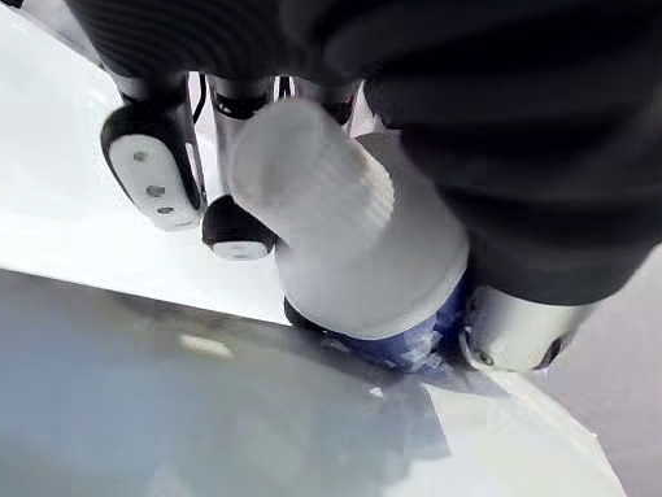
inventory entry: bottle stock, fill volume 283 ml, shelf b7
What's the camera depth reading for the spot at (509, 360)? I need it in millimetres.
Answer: approximately 114 millimetres
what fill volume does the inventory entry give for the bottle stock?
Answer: the entry gives a fill volume of 283 ml.
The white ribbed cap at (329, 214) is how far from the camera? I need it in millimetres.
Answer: approximately 81 millimetres
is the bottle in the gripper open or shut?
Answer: shut
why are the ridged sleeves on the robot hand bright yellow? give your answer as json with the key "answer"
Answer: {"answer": "they aren't yellow, the ridged sleeves are black"}
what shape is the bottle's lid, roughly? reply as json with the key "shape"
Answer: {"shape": "cylinder"}
